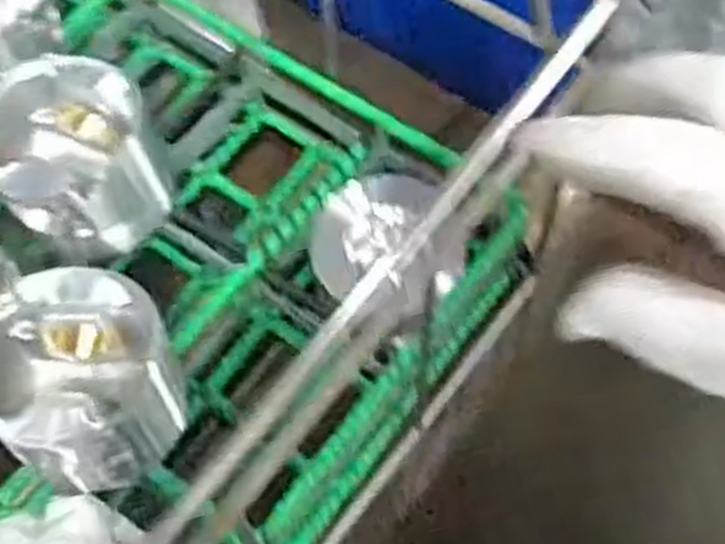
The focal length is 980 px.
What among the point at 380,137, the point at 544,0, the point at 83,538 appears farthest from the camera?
the point at 380,137

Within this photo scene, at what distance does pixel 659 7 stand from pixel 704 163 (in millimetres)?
1055

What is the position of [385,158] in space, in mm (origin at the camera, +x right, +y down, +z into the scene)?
(18, -92, 795)

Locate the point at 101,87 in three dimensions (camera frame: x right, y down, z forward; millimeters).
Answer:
(-176, -125, 670)

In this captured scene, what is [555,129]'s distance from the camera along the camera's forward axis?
30.8cm

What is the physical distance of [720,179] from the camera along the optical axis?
0.899ft

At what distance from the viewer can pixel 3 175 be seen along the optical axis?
645 millimetres

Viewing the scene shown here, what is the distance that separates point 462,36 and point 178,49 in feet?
0.85

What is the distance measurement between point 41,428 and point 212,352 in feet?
0.60

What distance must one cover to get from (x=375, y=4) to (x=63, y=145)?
0.934 feet

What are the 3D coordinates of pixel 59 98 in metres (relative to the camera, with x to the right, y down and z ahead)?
(-0.209, -0.120, 0.685)

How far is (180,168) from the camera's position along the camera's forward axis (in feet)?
2.77

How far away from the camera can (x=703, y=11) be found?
1204 mm

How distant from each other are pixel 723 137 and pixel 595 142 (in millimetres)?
39

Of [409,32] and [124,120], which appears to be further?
[409,32]

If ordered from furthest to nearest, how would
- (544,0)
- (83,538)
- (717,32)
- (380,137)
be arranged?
(717,32), (380,137), (544,0), (83,538)

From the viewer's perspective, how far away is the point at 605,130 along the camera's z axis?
297 millimetres

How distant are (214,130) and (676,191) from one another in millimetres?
621

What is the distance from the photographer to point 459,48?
80.9 cm

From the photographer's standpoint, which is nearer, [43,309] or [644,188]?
[644,188]

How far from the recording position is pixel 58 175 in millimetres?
650

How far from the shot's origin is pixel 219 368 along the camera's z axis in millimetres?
760

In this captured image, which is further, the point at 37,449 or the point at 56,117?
the point at 56,117
